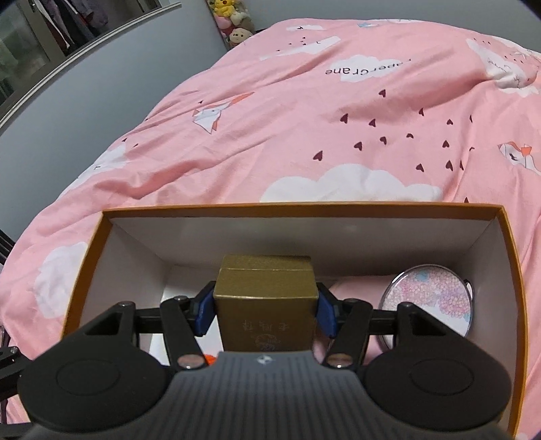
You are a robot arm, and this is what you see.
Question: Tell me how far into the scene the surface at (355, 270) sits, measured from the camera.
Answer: 0.188 m

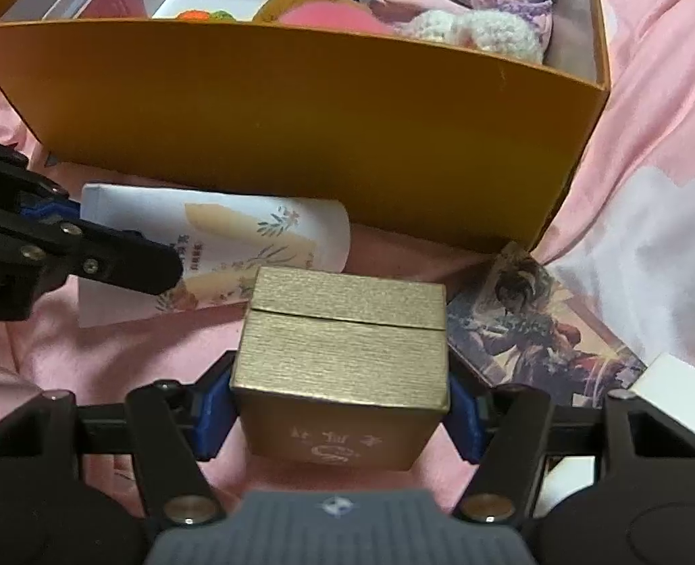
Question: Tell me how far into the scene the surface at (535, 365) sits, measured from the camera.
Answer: 0.203 m

